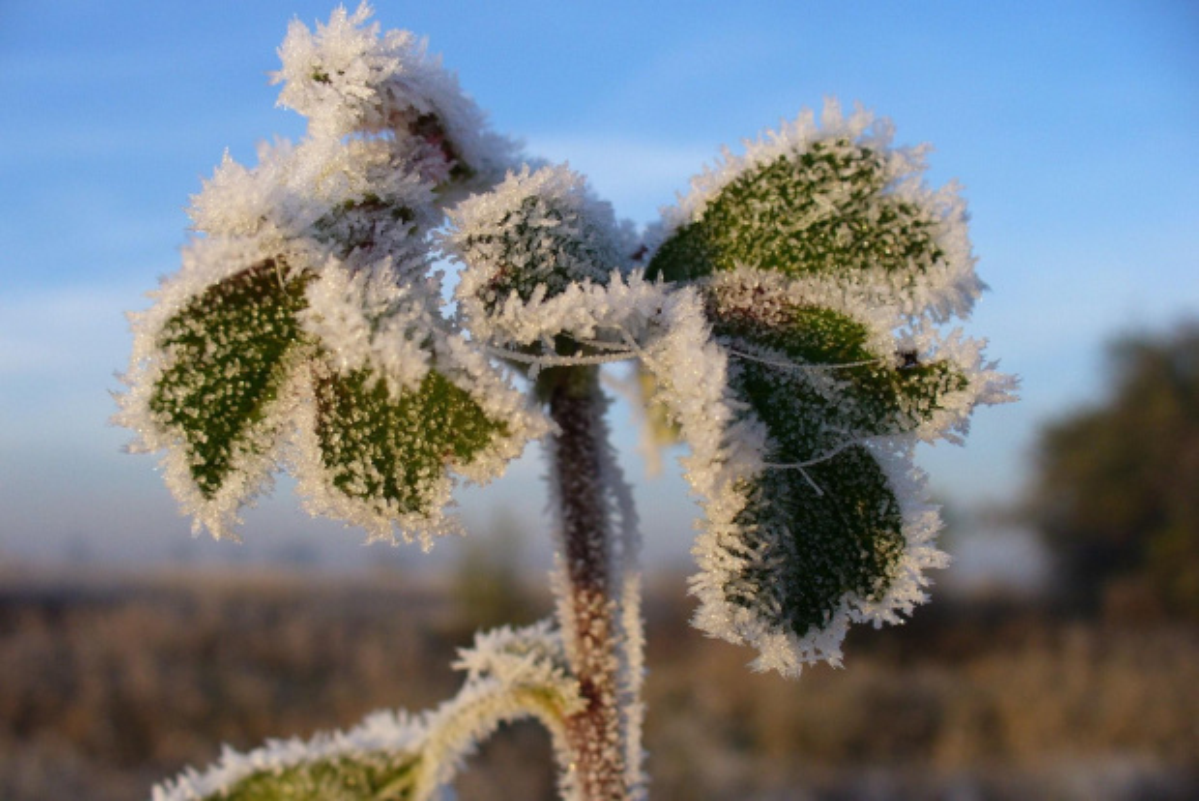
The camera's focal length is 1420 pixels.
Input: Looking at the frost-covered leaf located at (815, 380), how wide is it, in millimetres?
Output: 27 millimetres
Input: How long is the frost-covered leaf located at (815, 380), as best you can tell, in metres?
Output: 0.043 metres
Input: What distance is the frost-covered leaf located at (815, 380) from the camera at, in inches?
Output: 4.2 inches
